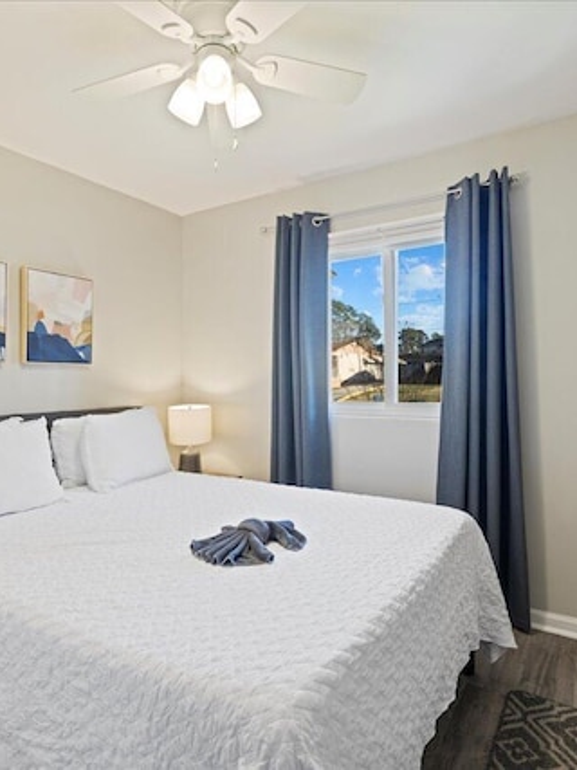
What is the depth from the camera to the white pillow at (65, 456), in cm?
294.3
